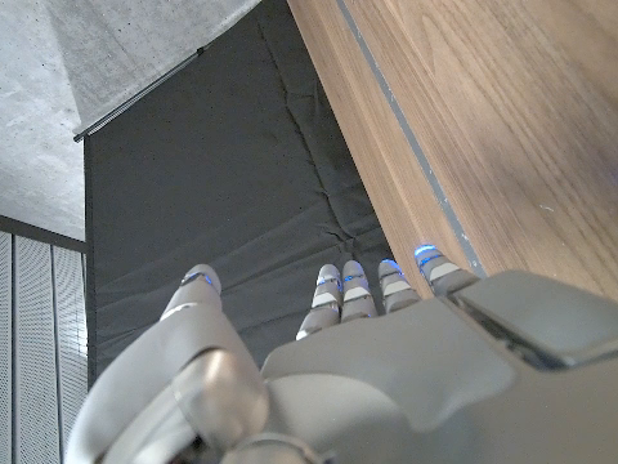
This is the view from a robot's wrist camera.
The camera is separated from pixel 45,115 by 94.3 cm.
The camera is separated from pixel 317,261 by 66.8 cm.
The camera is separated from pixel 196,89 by 92.9 cm.
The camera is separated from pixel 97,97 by 96.9 cm.
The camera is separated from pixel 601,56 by 12.6 cm.
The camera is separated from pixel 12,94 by 85.1 cm.
